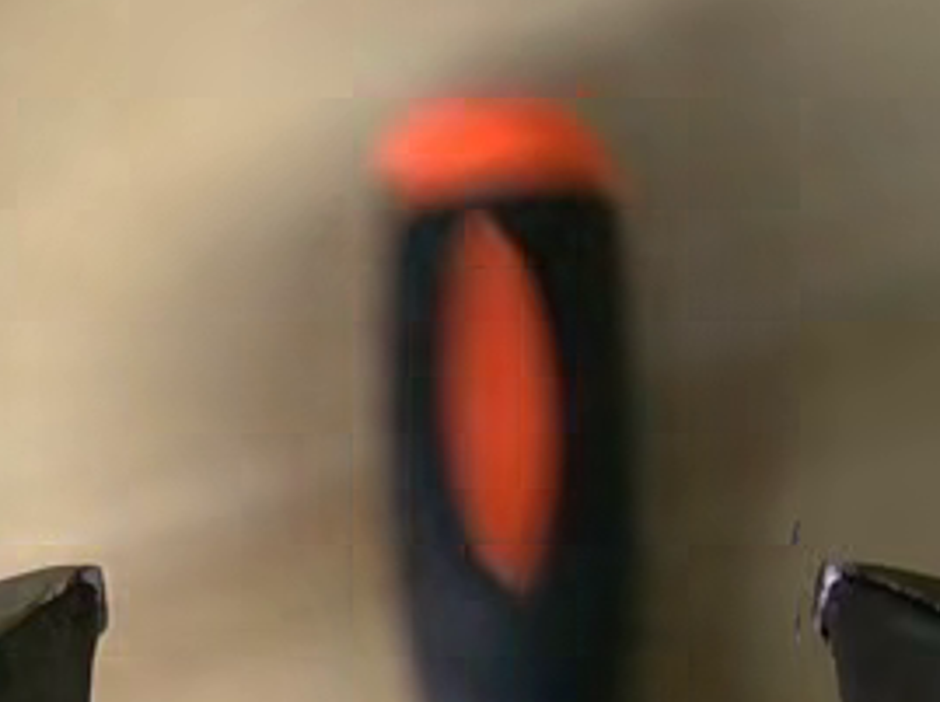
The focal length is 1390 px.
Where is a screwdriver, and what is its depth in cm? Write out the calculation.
Location: (511, 473)
Edges: (417, 672), (623, 664)
Size in pixels = √((623 − 417)² + (672 − 664)²) = 206 px
Physical size ≈ 1.9 cm
Distance from the camera = focal length × physical size / size in pixels = 1390 × 1.9 / 206 = 12.8 cm
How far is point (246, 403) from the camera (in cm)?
14.7
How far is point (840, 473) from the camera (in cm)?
13.1
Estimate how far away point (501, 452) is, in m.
0.127
